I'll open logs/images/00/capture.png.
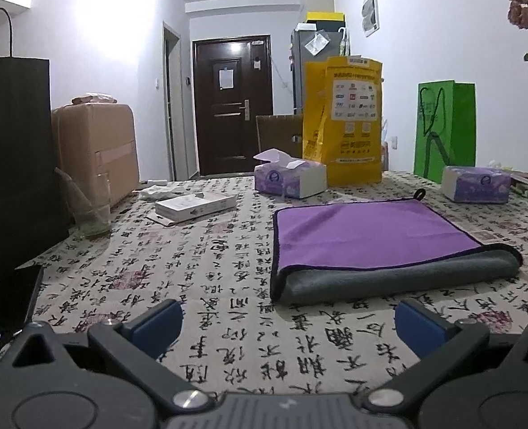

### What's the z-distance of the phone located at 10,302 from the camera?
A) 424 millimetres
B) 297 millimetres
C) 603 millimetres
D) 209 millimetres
B

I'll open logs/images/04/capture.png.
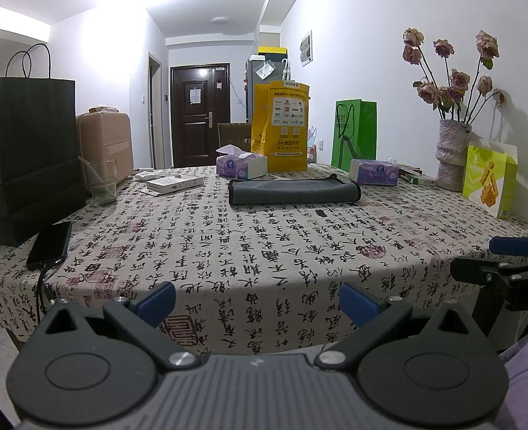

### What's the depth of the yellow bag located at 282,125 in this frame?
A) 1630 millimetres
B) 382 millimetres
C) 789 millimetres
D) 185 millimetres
C

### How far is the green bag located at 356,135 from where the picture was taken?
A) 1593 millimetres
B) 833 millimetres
B

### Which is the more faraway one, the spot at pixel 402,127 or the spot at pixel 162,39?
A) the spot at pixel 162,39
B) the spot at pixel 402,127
A

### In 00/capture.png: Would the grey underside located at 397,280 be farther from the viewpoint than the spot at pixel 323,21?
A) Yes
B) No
B

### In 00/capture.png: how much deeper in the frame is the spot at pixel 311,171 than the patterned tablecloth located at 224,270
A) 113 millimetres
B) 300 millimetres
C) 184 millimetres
B

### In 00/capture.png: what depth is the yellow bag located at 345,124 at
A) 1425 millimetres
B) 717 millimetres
B

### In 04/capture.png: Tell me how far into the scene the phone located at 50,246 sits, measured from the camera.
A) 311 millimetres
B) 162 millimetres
A

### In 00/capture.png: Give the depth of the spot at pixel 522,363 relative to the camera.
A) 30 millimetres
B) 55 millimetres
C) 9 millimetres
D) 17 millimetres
B

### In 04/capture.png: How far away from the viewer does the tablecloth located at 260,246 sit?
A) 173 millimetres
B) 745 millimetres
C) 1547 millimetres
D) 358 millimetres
D

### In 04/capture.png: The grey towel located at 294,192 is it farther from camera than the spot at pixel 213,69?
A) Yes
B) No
B

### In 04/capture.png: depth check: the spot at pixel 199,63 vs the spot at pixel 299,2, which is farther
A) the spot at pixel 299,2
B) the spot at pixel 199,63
B

